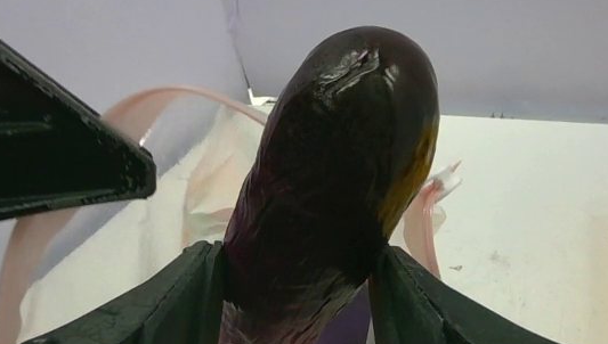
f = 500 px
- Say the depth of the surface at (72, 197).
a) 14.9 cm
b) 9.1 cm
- a
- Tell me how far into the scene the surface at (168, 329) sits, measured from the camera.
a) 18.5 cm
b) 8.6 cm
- b
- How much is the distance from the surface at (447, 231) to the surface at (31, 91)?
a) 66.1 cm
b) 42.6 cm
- b
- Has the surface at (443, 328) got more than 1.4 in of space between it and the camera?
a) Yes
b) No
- a
